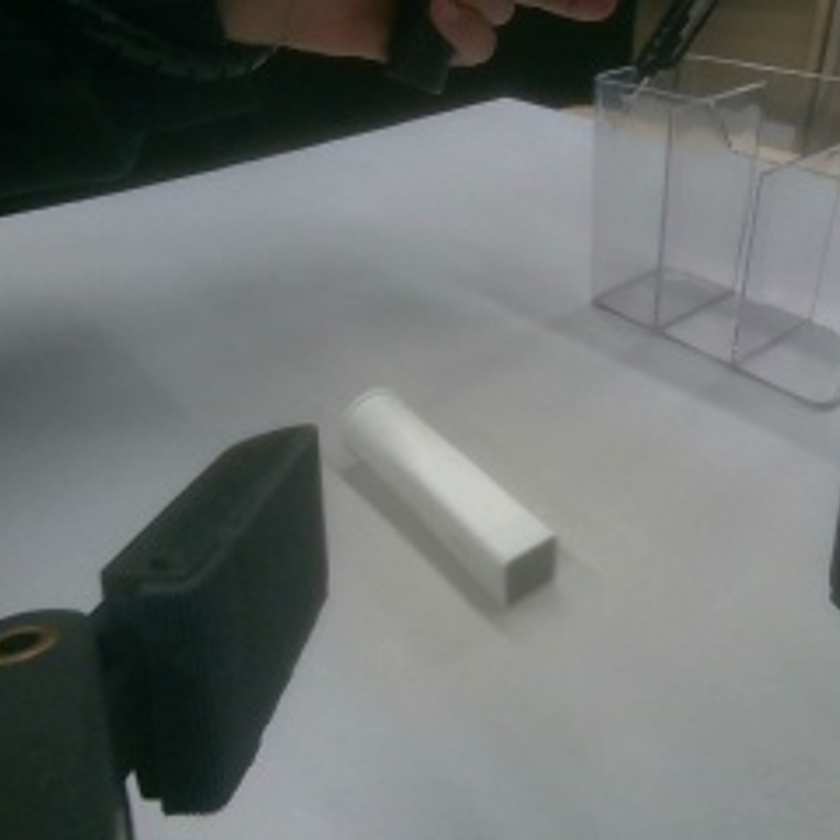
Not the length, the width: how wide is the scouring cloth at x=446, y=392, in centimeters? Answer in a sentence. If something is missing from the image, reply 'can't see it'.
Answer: can't see it
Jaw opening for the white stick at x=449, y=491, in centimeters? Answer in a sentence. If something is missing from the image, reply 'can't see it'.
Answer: It's about 2.4 cm across.
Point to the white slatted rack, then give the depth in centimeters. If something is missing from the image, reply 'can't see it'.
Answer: can't see it
